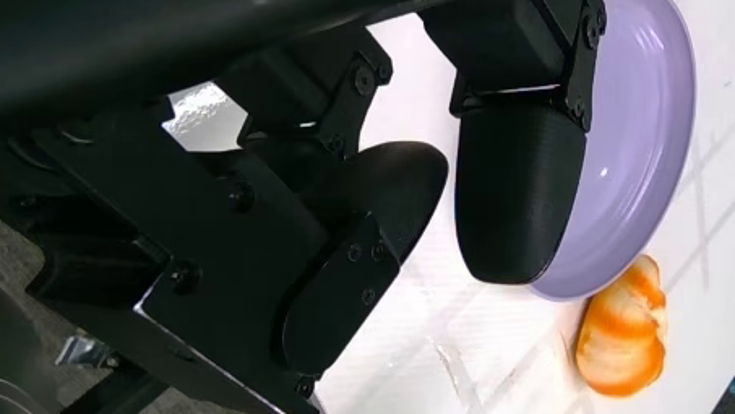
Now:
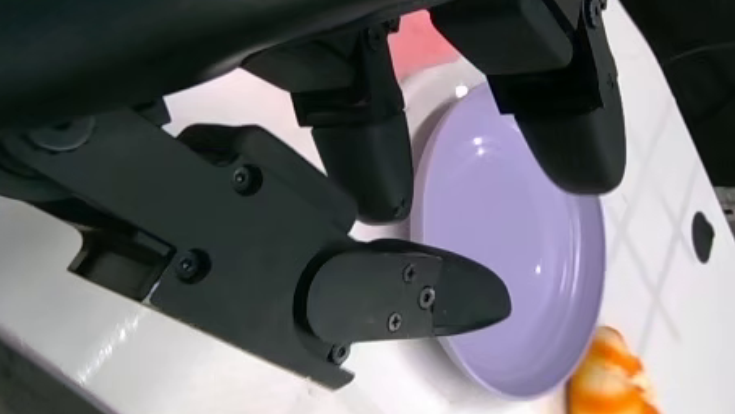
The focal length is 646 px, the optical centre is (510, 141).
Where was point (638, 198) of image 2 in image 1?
[725, 142]
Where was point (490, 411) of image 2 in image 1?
[512, 295]
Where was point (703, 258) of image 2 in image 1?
out of view
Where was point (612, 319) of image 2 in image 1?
[656, 250]
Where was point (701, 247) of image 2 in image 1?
out of view
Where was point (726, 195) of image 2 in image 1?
out of view
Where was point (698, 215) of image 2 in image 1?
out of view
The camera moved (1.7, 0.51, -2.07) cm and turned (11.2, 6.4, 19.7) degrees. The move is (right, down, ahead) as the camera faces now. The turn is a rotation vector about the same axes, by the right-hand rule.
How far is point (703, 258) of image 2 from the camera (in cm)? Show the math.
In image 1: out of view, so can't triangulate
Depth ≈ 73.8 cm
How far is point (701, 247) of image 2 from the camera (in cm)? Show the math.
In image 1: out of view, so can't triangulate
Depth ≈ 73.8 cm
